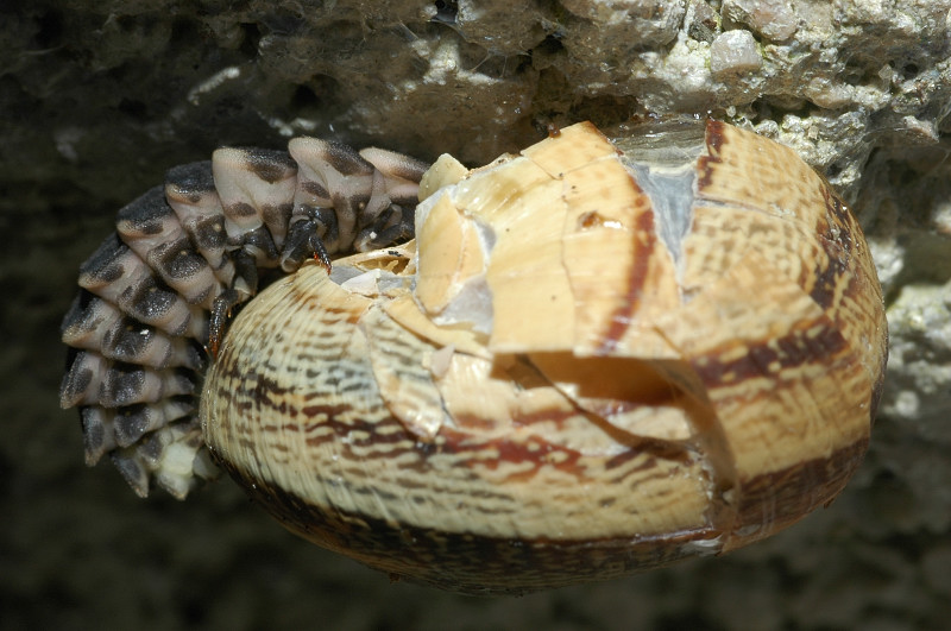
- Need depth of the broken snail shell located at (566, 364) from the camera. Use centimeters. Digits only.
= 5
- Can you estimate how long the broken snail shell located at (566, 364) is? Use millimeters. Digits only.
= 28
